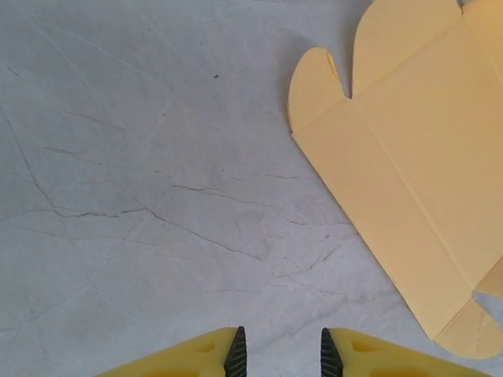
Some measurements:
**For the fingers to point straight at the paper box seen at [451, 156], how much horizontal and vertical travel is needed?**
right: 104 millimeters and up: 2 millimeters

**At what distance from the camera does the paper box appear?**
224 millimeters

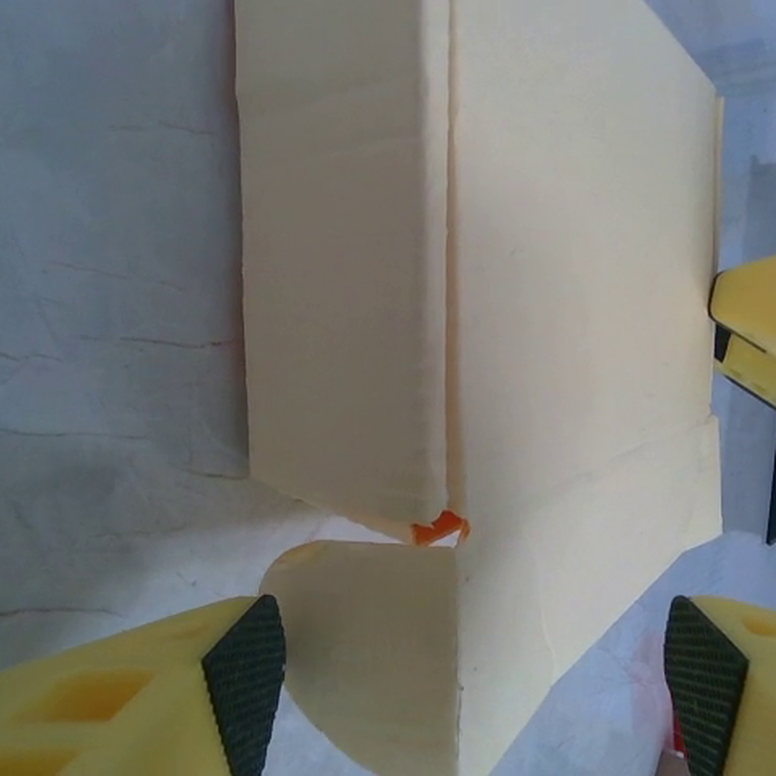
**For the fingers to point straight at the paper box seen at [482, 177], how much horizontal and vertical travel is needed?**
right: 1 millimeter and up: 60 millimeters

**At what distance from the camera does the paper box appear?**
92 millimeters

